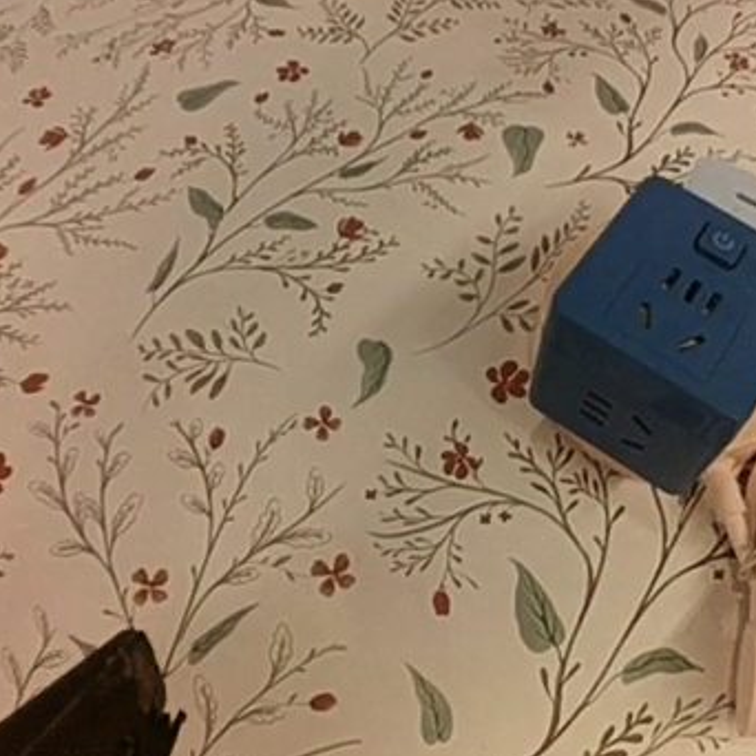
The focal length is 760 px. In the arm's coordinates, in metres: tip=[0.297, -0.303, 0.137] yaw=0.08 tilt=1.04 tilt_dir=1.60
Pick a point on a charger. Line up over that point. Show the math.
Charger: at (673, 350)
Going straight down, the gripper lands at: (447, 728)
Offset right in the picture: about 0.051 m
Offset up in the picture: about 0.085 m
Picture right, in the arm's axes = (cos(yaw), sin(yaw)) = (cos(0.08), sin(0.08)) = (0.997, 0.080)
Picture up, in the arm's axes = (-sin(yaw), cos(yaw)) = (-0.080, 0.997)
Move = offset right * picture right + offset up * picture up = 0.051 * (0.997, 0.080) + 0.085 * (-0.080, 0.997) = (0.044, 0.089) m
Goal = tip + move = (0.297, -0.303) + (0.044, 0.089) = (0.341, -0.214) m
Length of the move = sqrt(0.044^2 + 0.089^2) = 0.099 m
Lined up to begin with (within 0.02 m)? 0.099 >= 0.02, so no
